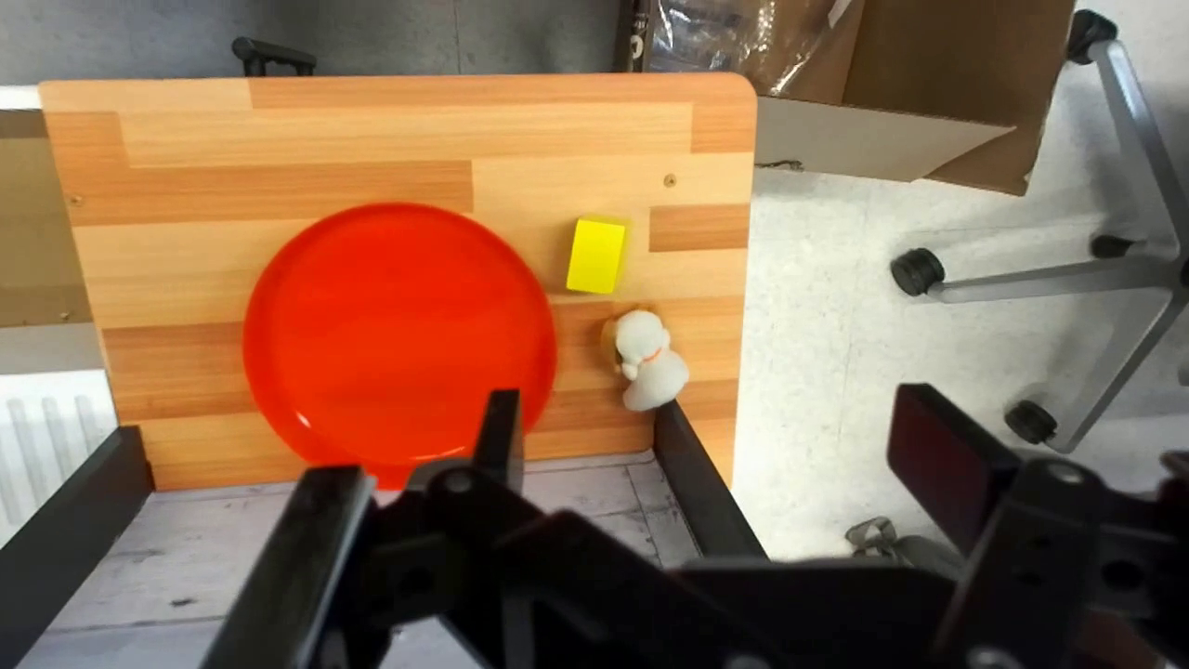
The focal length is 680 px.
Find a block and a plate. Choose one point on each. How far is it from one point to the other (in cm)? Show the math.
Block: at (597, 256), depth ~ 40.1 cm
Plate: at (400, 324), depth ~ 41.9 cm
Gap in the image plane ~ 12.7 cm
Depth gap = 41.9 - 40.1 = 1.8 cm
Total distance = sqrt(gap in the image plane**2 + depth gap**2) = sqrt(12.7**2 + 1.8**2) = 12.8 cm
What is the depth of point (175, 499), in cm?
43.4
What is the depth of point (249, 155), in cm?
37.9
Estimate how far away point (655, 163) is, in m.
0.41
